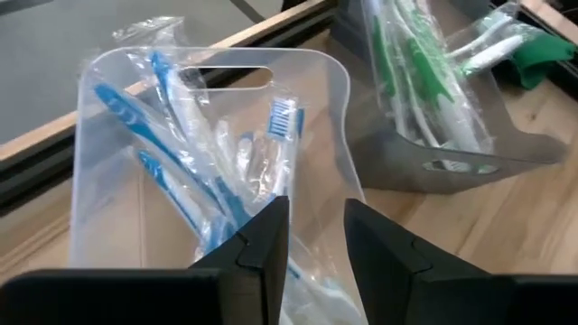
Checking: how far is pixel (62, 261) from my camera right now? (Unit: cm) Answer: Roughly 16.7 cm from the viewpoint.
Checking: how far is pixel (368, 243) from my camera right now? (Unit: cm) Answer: Roughly 8.1 cm from the viewpoint.
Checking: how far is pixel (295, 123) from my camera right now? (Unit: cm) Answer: Roughly 18.8 cm from the viewpoint.
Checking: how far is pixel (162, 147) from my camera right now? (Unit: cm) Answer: Roughly 12.8 cm from the viewpoint.
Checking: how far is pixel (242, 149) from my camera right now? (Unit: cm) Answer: Roughly 18.4 cm from the viewpoint.
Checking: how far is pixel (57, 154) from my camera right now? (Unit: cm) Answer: Roughly 17.9 cm from the viewpoint.
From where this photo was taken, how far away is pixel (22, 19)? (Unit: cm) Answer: I'd estimate 119.1 cm.
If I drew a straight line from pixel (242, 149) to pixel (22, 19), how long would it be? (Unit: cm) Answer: Best guess: 158.3 cm.
